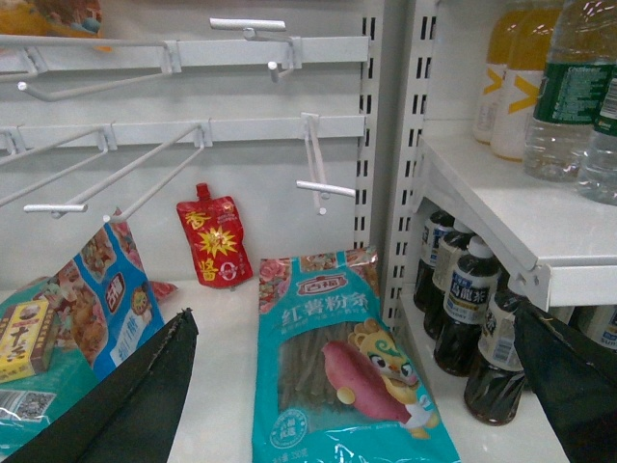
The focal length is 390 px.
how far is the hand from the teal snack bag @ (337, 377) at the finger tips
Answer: 35.5 cm
